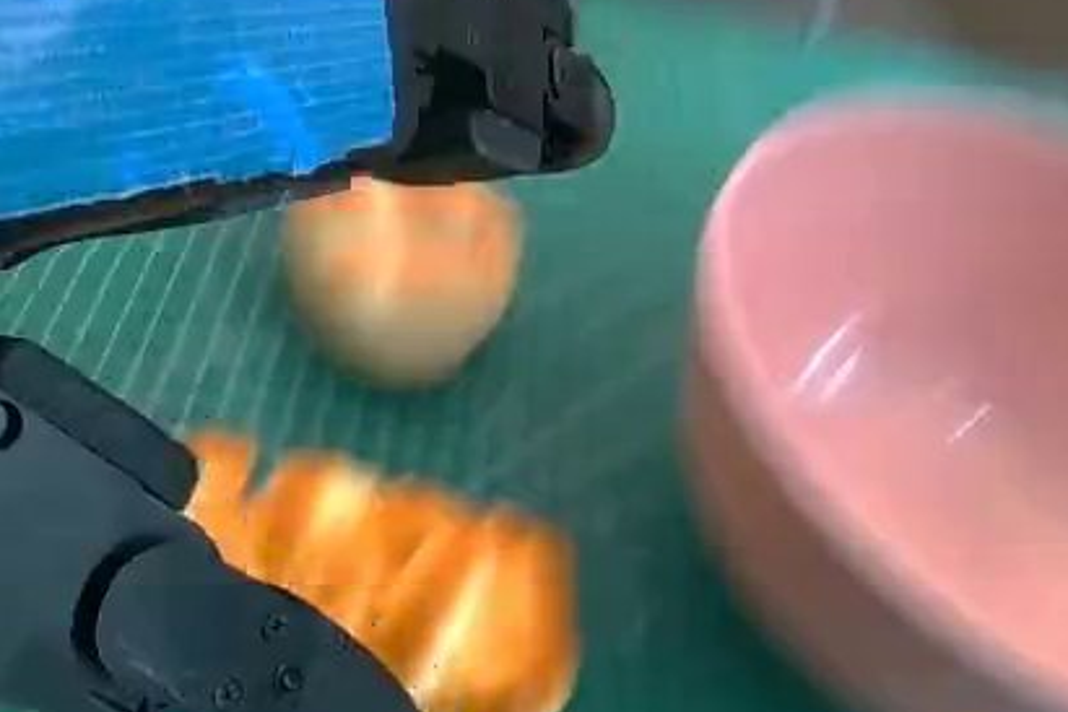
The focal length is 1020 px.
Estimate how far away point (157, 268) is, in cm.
32.9
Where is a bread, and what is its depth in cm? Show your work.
Pixel: (398, 271)
Opposite edges: (290, 279), (513, 289)
Span in pixels = sqrt((513 - 290)**2 + (289 - 279)**2) = 223 px
Actual span ~ 6.7 cm
Distance = focal length * actual span / span in pixels = 1020 * 6.7 / 223 = 30.6 cm
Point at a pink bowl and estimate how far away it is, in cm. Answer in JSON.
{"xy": [965, 419], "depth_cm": 32.5}
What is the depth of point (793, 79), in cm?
46.7
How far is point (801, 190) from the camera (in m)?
0.29
